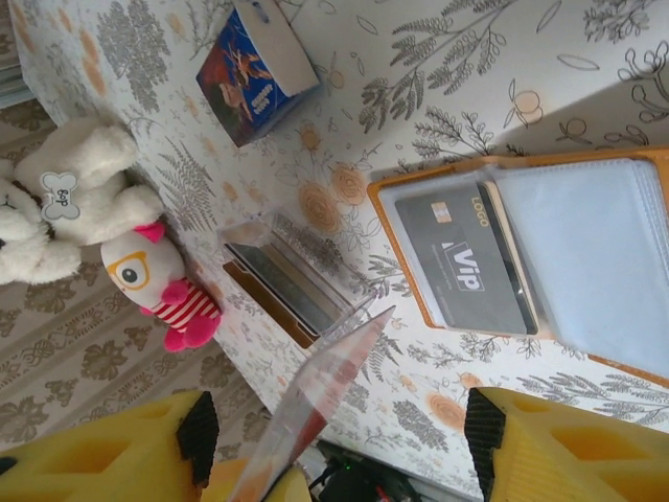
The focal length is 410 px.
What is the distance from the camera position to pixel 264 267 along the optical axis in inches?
11.18

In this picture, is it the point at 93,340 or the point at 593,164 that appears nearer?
the point at 593,164

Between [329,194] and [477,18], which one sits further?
[329,194]

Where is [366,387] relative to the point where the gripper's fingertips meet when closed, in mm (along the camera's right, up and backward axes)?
(28, -101, -314)

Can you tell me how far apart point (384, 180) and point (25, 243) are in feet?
1.327

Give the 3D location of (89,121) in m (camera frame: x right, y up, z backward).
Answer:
(-0.292, 0.151, -0.475)

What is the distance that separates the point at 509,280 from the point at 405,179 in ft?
0.239

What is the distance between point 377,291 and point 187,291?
1.125 feet

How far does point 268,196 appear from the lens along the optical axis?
1.078ft

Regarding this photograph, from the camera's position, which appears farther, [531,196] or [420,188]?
[420,188]

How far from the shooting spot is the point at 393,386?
1.205ft

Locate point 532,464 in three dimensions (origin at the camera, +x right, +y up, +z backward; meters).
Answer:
(0.031, -0.034, -0.065)

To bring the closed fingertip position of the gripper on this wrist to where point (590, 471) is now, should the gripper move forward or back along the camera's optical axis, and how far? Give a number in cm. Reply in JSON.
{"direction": "back", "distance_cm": 3.6}

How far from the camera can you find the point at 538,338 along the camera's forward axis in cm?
20.9

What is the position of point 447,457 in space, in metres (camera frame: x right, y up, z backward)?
(0.101, -0.190, -0.372)

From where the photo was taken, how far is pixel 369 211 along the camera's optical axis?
257 mm

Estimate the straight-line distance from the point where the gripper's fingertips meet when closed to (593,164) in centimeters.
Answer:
11.4

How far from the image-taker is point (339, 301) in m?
0.324

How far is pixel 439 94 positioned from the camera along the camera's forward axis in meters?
0.181

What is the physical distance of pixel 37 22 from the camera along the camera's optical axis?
18.05 inches

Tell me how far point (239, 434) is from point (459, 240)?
28.68 inches

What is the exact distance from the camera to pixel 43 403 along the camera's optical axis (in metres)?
0.634

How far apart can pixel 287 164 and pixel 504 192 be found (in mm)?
160

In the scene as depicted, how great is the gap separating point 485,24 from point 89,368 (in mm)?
757

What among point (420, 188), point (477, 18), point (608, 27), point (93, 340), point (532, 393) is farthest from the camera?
point (93, 340)

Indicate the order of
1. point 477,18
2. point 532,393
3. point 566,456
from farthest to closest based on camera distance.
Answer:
1. point 532,393
2. point 477,18
3. point 566,456

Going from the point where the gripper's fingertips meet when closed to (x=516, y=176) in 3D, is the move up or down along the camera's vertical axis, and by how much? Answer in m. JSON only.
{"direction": "up", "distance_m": 0.065}
